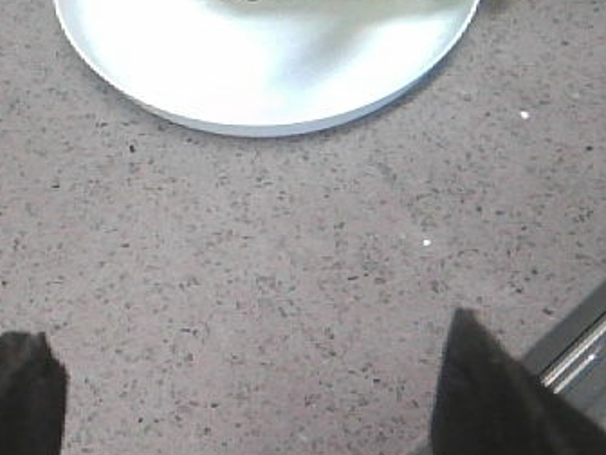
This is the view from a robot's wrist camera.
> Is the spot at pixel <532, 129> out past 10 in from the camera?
yes
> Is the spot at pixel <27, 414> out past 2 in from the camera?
yes
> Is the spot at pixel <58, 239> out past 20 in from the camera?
no
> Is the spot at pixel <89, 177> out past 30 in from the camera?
no
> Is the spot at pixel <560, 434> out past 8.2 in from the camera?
no
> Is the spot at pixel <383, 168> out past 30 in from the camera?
no
